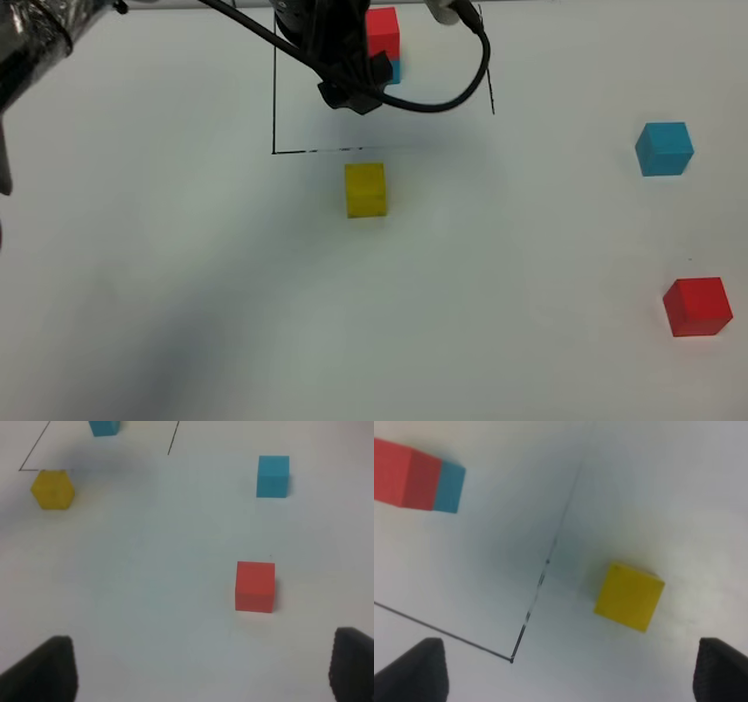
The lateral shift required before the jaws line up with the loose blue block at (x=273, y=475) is 12 cm to the right.
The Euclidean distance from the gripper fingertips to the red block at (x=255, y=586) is 26 cm.
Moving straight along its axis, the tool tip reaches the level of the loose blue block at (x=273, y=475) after 37 cm.
